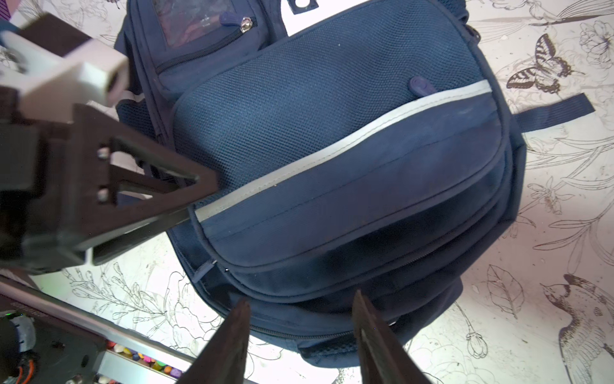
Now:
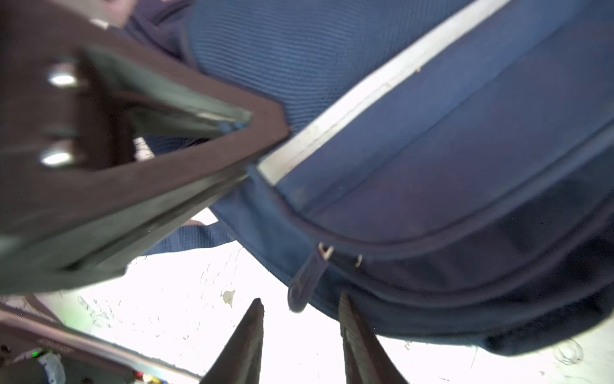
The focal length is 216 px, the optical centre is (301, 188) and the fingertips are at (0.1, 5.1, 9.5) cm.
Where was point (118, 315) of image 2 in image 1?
[99, 286]
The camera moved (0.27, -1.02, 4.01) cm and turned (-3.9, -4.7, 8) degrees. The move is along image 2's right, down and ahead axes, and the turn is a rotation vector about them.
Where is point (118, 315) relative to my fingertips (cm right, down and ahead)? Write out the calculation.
Same point in image 1: (99, 286)
Lens distortion: small
Corrected for the turn = (99, 286) rotated by (3.9, 4.7, -8) degrees = (148, 286)
Parallax in x = 148 − 118 = 30 px
Pixels from centre = 148 − 301 = -153 px
Depth = (focal length × move right − pixels from centre × move ahead) ÷ parallax = (216 × 0.27 − (-153) × 4.01) ÷ 30 = (58.32 − (-613.53)) ÷ 30 = 671.85 ÷ 30 = 22.4 cm
Right of the camera ≈ -19.0 cm
Down from the camera ≈ 12.3 cm
Offset = (right, down, depth) − fingertips = (-19.0, 12.3, 22.4) − (0.1, 5.1, 9.5) = (-19.1, 7.2, 12.9) cm
If I closed now, would that point be between the fingertips? no
